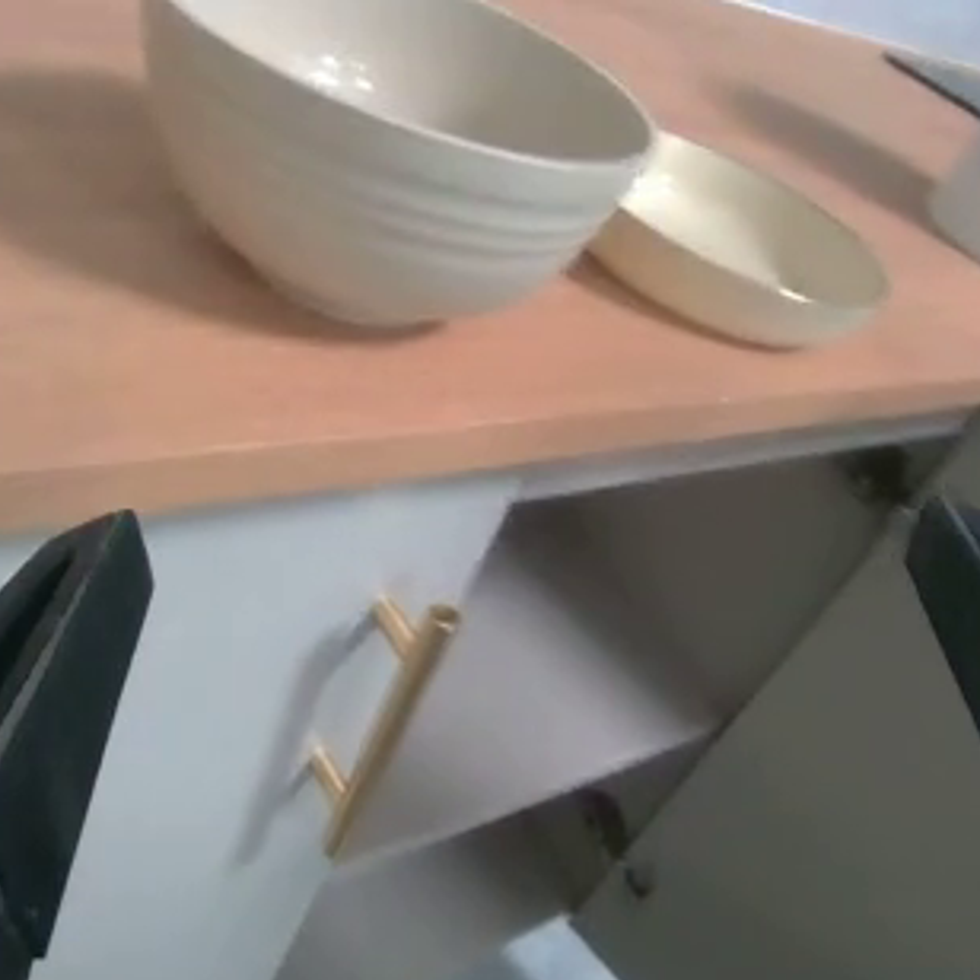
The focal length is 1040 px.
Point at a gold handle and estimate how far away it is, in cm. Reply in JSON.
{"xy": [415, 641], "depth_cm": 35.4}
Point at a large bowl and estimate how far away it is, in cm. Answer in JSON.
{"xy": [408, 147], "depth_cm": 23.0}
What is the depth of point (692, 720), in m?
0.786
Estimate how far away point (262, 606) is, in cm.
31.6
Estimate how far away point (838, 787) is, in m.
0.713
